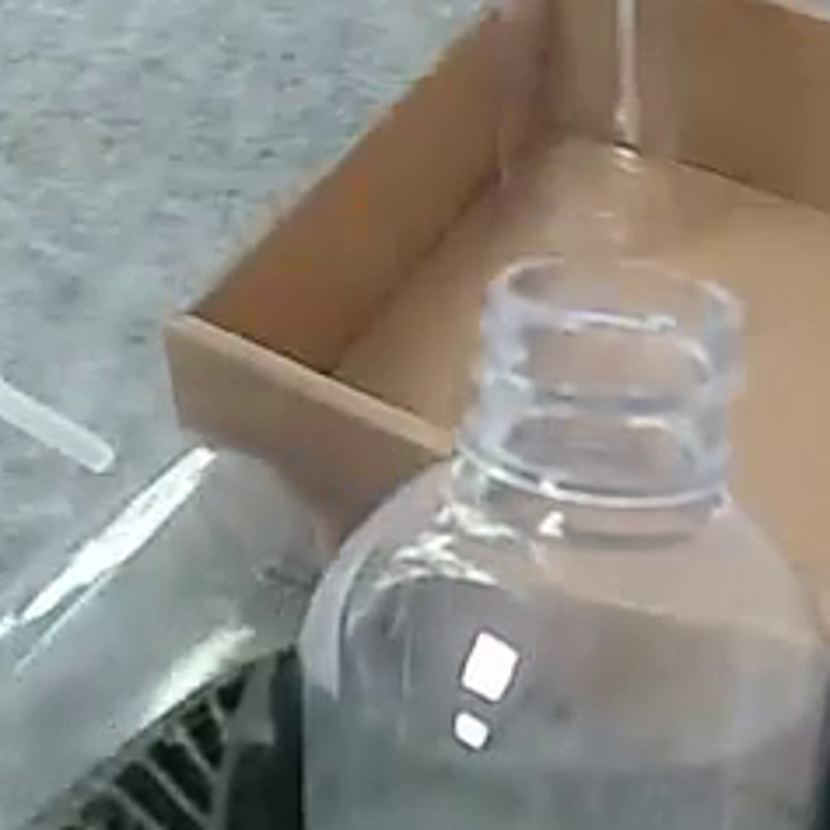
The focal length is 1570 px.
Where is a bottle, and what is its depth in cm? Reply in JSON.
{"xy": [565, 656], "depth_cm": 11.7}
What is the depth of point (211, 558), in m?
0.306
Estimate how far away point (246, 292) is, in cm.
33.1
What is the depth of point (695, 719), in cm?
11.8
